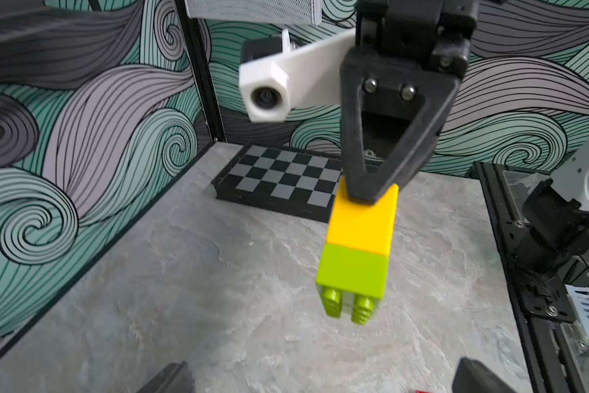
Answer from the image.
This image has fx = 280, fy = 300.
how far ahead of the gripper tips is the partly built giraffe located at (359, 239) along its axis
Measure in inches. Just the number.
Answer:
2.4
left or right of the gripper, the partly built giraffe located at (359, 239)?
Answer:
right
